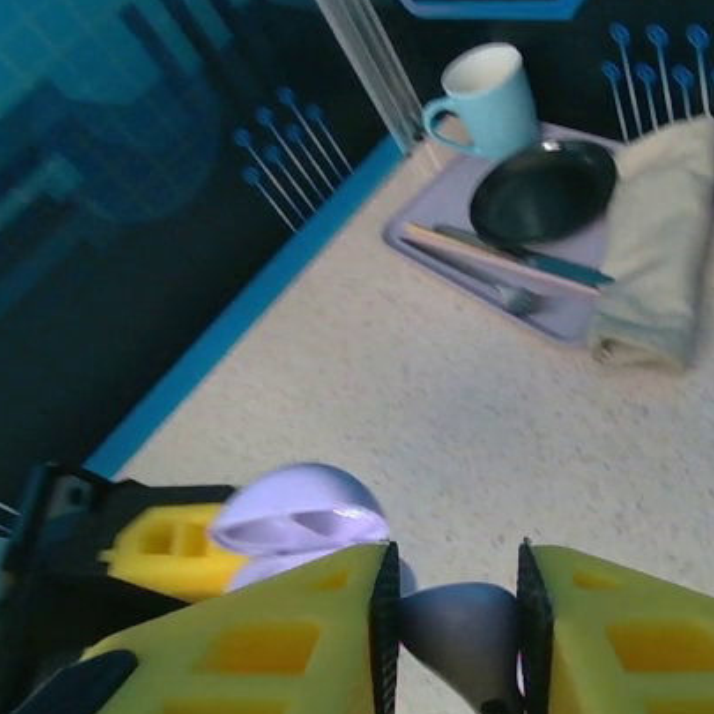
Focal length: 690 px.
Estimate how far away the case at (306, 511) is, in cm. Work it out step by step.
True size ≈ 4.0 cm
Edge pixels: (214, 542), (369, 491)
Size in the image = √((369 - 214)² + (542 - 491)²) = 163 px
Distance = focal length × true size / size in the image = 690 × 4.0 / 163 = 16.9 cm
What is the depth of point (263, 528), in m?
0.16
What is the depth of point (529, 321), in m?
0.60
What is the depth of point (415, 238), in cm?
73.4
